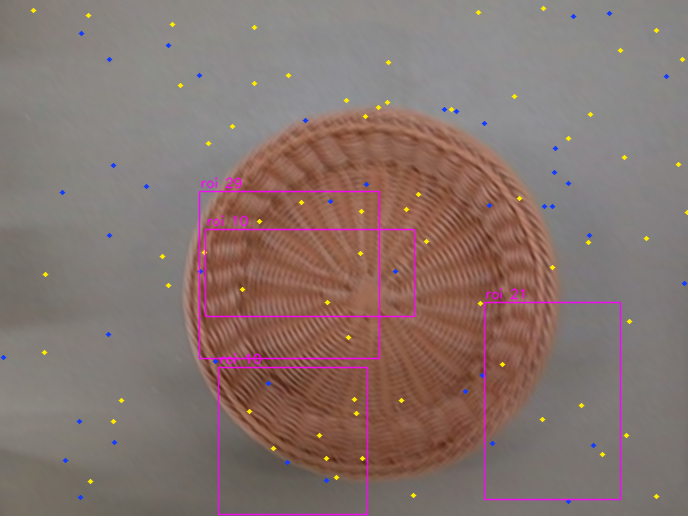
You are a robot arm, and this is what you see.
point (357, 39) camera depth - 58.0cm
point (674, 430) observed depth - 58.6cm
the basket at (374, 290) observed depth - 57.7cm
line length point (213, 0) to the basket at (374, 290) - 27.2cm
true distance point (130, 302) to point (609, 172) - 42.6cm
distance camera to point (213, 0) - 58.4cm
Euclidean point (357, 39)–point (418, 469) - 35.7cm
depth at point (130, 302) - 60.0cm
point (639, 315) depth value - 58.3cm
